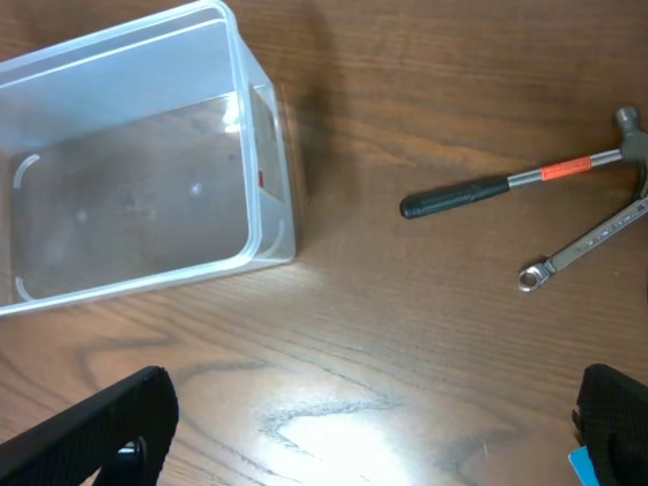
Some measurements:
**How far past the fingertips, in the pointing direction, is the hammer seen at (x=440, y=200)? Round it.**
approximately 25 cm

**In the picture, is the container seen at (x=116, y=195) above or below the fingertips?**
above

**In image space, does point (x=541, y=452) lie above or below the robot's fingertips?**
below

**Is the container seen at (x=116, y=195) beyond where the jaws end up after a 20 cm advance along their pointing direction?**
yes

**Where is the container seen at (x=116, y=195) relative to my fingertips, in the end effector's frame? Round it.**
left: 24 cm, down: 6 cm, forward: 31 cm

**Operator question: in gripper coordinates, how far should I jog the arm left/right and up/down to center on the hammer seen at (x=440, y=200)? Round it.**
right: 5 cm, down: 4 cm

